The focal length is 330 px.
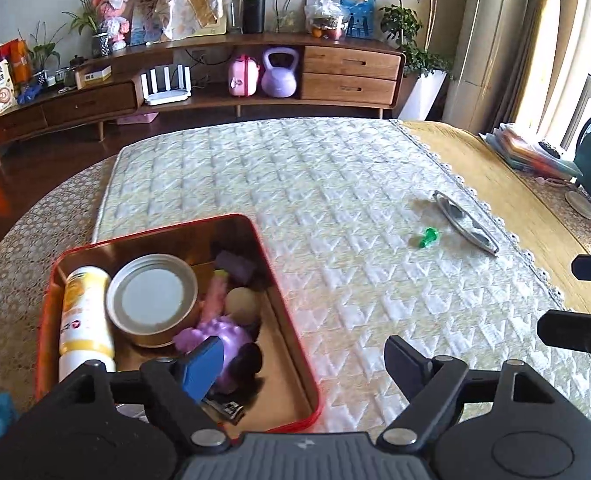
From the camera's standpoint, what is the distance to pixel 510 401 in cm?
5.8

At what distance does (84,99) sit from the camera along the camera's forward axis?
4.333ft

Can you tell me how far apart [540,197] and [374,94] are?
4.235 feet

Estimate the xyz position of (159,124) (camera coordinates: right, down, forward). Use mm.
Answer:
(-766, -663, 1663)

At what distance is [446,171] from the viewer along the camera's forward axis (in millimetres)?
491

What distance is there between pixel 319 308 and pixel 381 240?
0.121m

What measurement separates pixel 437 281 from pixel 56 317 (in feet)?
1.180

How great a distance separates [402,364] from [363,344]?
15.2 cm

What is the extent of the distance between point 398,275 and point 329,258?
7.3cm

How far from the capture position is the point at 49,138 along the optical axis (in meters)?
1.578

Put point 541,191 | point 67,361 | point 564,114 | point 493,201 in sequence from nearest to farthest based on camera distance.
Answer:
point 67,361
point 493,201
point 541,191
point 564,114

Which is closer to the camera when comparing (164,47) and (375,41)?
(164,47)

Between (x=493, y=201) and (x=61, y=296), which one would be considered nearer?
(x=61, y=296)

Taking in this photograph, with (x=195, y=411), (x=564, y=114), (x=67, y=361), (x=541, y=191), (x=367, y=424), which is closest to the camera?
(x=195, y=411)

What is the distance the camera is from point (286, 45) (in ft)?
4.678

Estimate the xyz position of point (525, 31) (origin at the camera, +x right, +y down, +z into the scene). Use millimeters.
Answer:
(1185, -1132, 1126)

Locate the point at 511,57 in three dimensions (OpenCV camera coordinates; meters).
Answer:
(1.170, -1.037, 1.301)

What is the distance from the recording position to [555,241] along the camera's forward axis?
391 mm

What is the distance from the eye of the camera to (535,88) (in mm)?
1237

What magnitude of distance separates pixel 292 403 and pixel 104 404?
0.183 metres

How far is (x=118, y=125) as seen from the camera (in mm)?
1657

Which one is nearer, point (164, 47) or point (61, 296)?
point (61, 296)

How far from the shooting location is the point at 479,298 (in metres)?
0.302
